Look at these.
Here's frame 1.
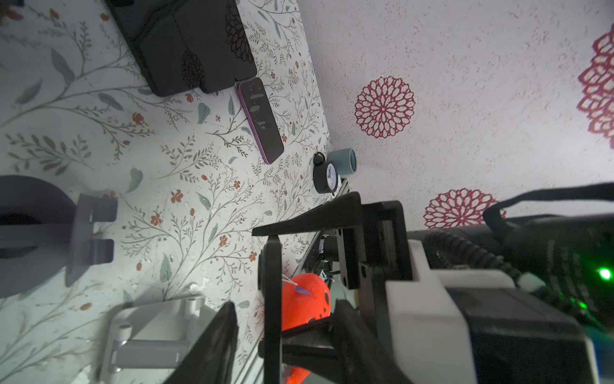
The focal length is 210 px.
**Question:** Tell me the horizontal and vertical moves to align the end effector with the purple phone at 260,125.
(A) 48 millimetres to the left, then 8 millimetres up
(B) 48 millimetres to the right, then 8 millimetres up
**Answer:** (A) 48 millimetres to the left, then 8 millimetres up

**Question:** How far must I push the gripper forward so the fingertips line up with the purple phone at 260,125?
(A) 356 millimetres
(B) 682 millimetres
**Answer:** (A) 356 millimetres

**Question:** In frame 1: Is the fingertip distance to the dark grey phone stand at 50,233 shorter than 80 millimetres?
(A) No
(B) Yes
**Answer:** (A) No

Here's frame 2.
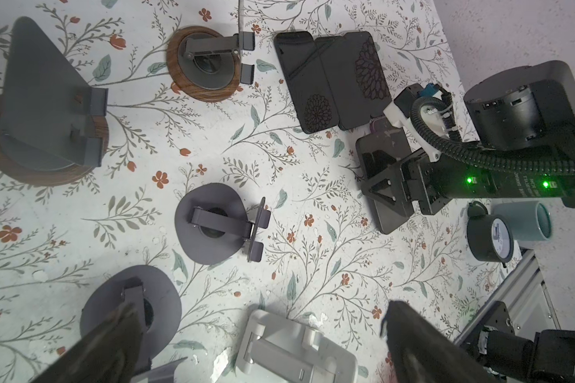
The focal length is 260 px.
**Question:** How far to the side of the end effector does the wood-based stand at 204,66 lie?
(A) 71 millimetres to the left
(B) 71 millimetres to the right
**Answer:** (A) 71 millimetres to the left

